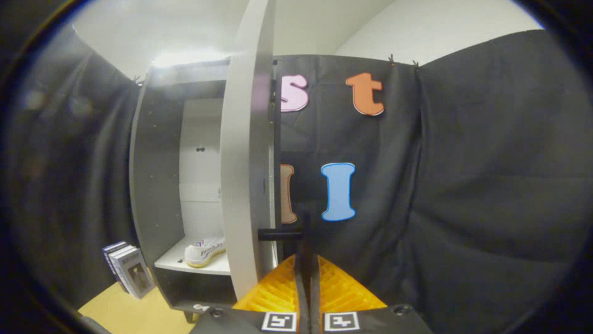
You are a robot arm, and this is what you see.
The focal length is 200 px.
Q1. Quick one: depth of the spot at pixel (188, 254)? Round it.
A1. 41 cm

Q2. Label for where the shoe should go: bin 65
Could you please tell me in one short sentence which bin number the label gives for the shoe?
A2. The label says the shoe should go in bin 65.

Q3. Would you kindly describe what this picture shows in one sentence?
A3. A gripper is in front of an open cabinet with a shoe inside, with dark curtains and several colourful letters behind it.

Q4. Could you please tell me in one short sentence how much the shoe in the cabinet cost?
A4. I can't tell the shoe's price from the photo.

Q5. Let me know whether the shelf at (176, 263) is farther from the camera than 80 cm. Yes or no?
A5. no

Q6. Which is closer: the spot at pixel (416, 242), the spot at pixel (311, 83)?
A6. the spot at pixel (416, 242)

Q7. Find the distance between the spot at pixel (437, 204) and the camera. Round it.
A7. 70 cm

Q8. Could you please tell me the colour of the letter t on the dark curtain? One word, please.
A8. Orange

